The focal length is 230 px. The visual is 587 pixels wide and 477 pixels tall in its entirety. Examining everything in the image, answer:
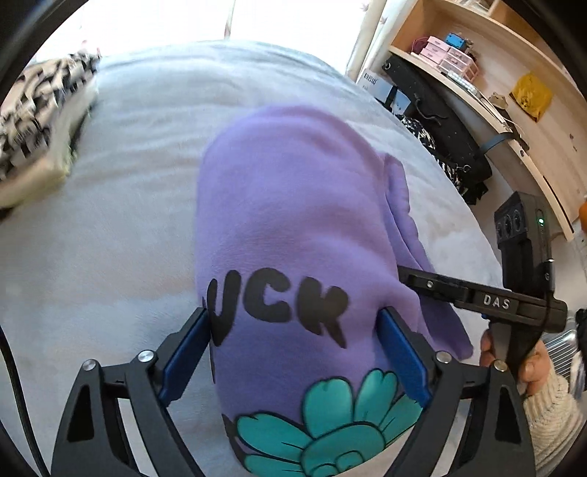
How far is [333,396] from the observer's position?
8.3 centimetres

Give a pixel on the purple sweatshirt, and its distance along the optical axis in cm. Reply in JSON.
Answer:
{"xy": [293, 219], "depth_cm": 11.1}

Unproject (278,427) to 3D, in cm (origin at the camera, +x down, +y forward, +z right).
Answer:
(8.2, 8.1, -0.6)

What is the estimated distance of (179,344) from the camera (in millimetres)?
79

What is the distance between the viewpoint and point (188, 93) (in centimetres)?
33.1

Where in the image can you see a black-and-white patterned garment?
(40, 109)

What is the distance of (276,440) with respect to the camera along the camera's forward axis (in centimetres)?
7.9

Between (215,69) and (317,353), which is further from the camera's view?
(215,69)

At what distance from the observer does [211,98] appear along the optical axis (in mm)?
343

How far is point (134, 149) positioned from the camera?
0.768ft

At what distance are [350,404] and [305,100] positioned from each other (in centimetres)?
55.5

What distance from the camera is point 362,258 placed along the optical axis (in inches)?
4.47

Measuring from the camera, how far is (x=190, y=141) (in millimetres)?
270

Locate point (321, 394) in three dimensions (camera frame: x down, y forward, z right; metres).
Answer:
(0.063, 0.083, 0.013)

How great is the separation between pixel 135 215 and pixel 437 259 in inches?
16.54

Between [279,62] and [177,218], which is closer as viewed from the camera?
[177,218]

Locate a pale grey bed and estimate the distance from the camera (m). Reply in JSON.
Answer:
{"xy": [128, 228], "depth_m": 0.187}

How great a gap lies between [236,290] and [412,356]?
8.3 cm

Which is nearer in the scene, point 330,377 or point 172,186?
point 330,377

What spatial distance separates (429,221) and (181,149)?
0.423 meters
